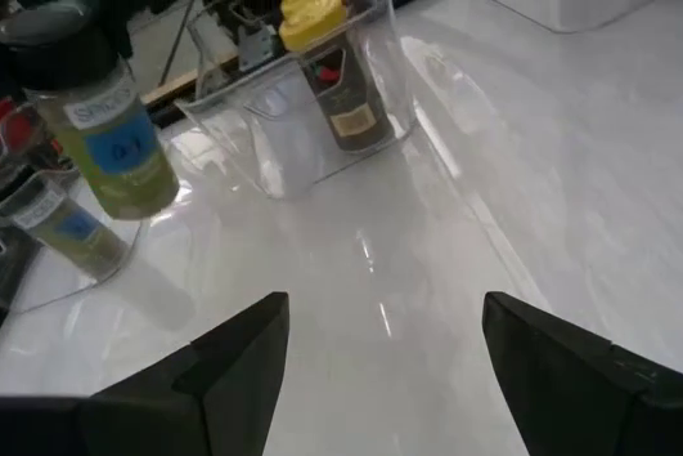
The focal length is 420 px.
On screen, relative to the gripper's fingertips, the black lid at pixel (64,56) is higher.
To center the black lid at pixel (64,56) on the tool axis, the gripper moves 5 inches left and 3 inches up.
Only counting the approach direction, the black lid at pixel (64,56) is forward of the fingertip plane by 4 inches.
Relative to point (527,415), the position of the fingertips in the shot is higher.
